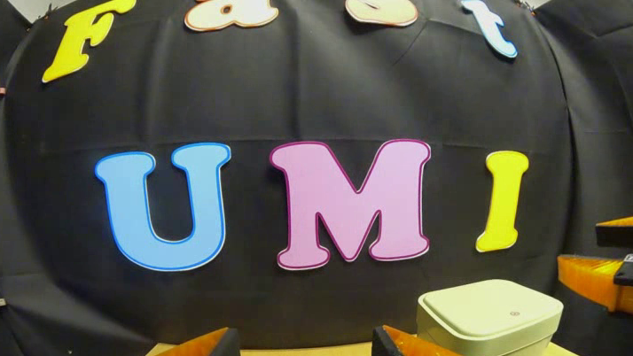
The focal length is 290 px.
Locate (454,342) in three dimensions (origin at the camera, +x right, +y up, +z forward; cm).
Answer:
(18.4, -23.3, 27.7)

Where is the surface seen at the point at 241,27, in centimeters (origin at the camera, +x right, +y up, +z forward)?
(-18.3, 44.8, 61.9)

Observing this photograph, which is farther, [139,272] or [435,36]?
[435,36]

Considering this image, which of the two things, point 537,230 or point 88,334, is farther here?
point 537,230

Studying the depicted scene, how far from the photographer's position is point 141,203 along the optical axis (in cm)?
53.3

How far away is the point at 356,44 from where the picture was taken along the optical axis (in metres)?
0.647

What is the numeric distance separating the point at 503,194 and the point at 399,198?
327 mm

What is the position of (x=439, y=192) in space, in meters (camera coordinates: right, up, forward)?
(0.292, -0.034, 0.630)

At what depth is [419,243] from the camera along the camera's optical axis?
2.016ft

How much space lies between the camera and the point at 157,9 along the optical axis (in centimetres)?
60.4

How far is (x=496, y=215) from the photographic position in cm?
64.6

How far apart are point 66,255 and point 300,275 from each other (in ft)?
1.984

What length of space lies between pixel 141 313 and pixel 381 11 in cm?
114.6

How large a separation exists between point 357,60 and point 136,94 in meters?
0.541

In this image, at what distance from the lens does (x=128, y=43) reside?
1.898 ft

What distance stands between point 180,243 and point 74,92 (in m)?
0.578

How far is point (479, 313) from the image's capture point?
317 millimetres

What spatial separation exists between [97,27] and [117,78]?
31.7 centimetres

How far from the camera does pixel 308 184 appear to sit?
0.588 m

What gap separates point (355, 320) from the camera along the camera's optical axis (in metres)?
0.622
